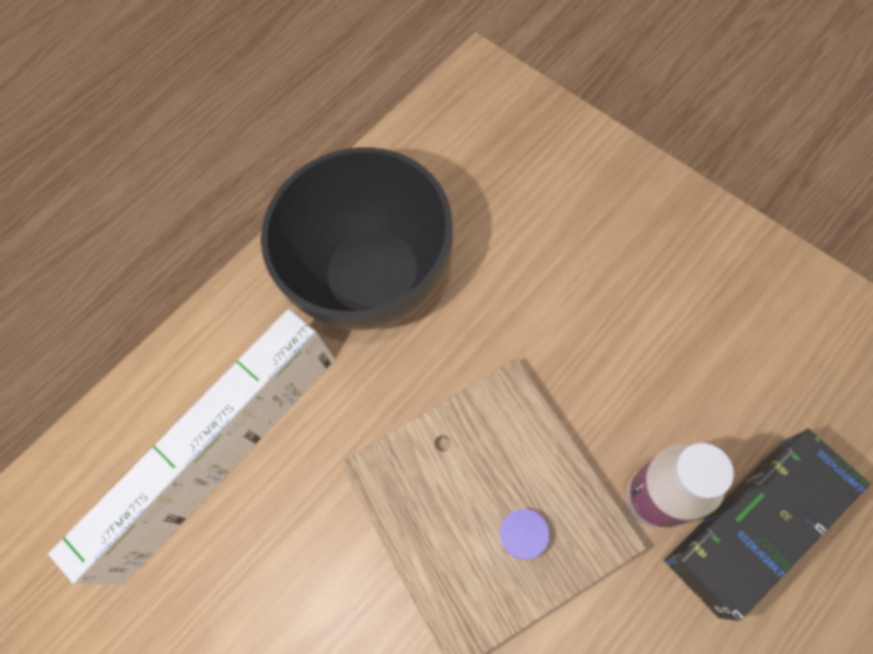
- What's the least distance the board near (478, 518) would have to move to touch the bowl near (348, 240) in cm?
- 6.8 centimeters
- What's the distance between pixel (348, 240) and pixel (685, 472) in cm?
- 33.1 centimeters
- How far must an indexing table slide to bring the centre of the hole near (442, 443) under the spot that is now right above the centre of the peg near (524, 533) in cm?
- 8.6 centimeters
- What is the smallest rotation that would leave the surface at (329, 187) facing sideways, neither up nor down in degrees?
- 14 degrees
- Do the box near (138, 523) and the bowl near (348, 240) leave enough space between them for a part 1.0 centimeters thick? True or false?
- false
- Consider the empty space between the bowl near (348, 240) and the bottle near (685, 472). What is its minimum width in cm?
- 19.0 centimeters
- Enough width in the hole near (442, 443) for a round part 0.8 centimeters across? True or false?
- true
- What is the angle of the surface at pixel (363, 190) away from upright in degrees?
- 23 degrees
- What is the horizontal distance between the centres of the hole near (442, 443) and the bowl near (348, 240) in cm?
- 16.0 centimeters
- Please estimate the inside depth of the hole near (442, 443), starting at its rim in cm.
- 1.1 centimeters
